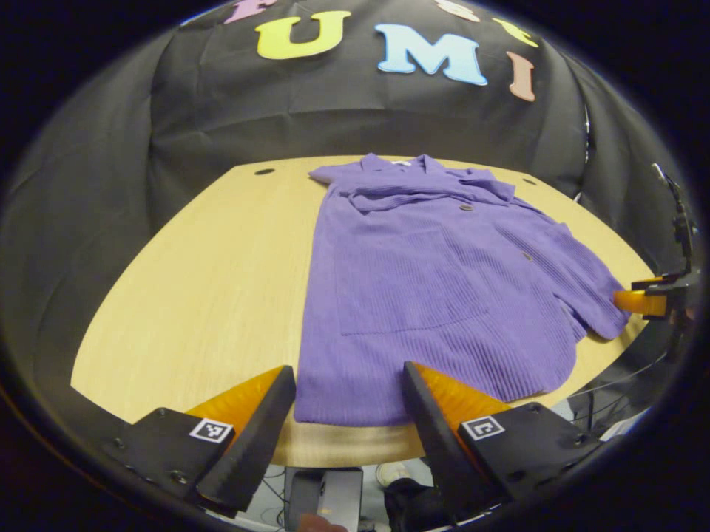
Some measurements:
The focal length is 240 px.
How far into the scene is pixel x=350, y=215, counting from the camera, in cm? 33.8 cm
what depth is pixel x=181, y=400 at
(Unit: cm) 12.7 cm
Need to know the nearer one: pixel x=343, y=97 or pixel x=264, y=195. pixel x=264, y=195
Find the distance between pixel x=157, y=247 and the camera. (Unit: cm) 31.3 cm
